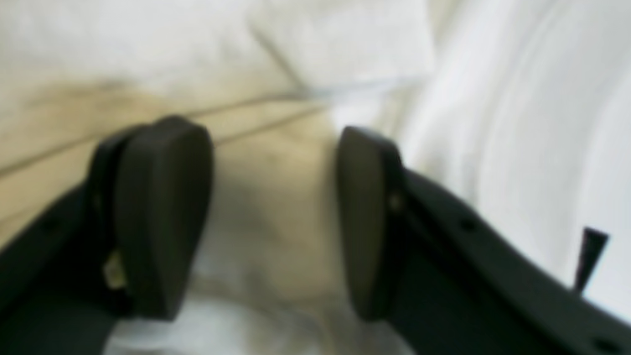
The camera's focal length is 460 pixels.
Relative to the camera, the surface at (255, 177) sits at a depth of 14.1 centimetres.
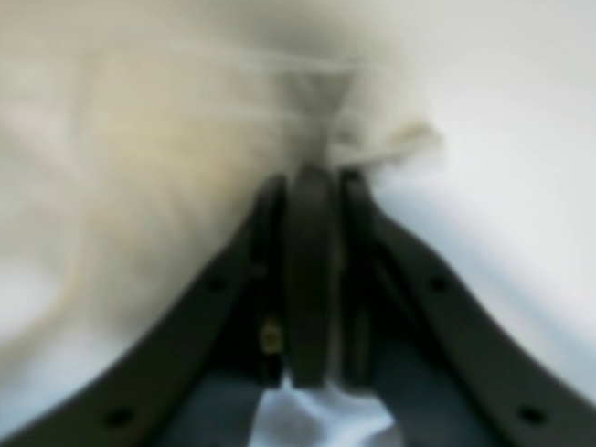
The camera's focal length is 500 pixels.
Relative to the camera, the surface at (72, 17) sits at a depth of 12.9 centimetres.
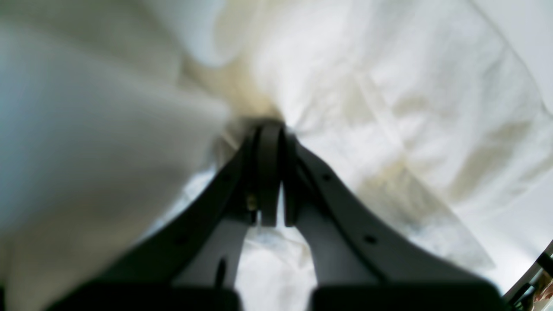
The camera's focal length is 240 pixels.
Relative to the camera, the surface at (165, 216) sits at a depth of 13.8 centimetres.
